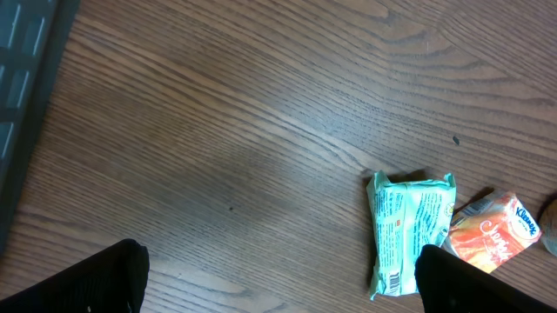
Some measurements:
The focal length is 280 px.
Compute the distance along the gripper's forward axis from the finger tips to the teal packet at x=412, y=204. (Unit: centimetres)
12.6 cm
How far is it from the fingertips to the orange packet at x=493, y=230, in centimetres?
24.7 cm
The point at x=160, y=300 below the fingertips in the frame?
Yes
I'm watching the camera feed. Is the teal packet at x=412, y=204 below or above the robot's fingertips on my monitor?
Above
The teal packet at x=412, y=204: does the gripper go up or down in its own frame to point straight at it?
Down
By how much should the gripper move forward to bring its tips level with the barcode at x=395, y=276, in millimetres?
108 mm
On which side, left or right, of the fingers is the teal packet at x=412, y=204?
Right
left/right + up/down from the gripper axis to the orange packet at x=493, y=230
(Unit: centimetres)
19.1 cm right; 9.6 cm down
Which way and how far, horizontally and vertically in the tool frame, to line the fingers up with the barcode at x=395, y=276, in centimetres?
10.4 cm right; 13.4 cm down
